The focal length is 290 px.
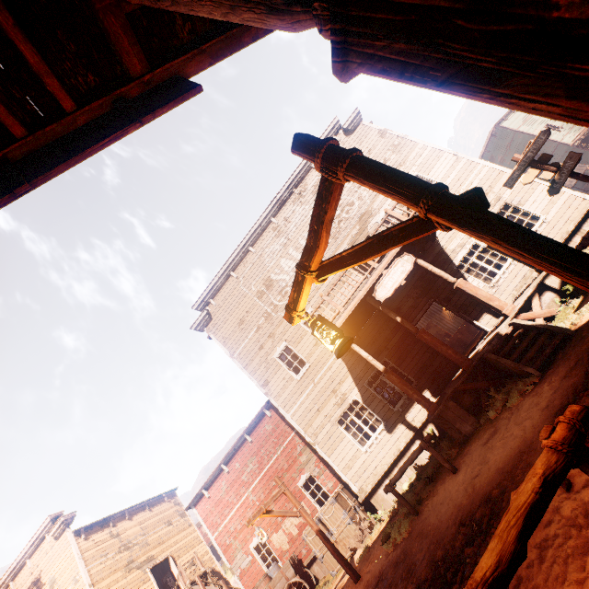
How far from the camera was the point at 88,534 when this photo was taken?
17.5 meters

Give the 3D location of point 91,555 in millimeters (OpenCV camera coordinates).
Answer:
(-11477, 14756, 16656)

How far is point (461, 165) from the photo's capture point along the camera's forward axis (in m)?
13.1

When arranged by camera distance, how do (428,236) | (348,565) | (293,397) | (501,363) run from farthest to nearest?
1. (293,397)
2. (428,236)
3. (348,565)
4. (501,363)

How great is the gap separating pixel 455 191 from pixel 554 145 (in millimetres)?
26759

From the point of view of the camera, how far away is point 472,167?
42.1 ft

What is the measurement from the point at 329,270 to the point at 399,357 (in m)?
10.5

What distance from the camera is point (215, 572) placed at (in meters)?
20.4

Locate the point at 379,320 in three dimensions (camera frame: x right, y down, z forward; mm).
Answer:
(3636, 1120, 12578)

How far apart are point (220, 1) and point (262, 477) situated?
58.9 feet

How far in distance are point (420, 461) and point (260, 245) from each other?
39.8 ft

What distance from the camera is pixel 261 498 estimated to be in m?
15.3

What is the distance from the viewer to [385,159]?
14.6m

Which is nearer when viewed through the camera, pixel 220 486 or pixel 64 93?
pixel 64 93

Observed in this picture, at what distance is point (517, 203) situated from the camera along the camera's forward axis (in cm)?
1178

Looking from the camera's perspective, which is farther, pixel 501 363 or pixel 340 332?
pixel 501 363

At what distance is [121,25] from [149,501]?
27.7 meters

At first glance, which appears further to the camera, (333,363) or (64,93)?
(333,363)

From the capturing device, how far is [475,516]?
15.1 feet

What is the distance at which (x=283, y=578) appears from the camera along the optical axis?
12.1m

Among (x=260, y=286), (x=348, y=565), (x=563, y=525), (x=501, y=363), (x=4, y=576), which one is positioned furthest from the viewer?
(x=4, y=576)

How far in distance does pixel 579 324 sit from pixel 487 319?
473 cm

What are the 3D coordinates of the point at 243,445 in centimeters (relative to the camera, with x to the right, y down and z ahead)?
(-284, 843, 1639)
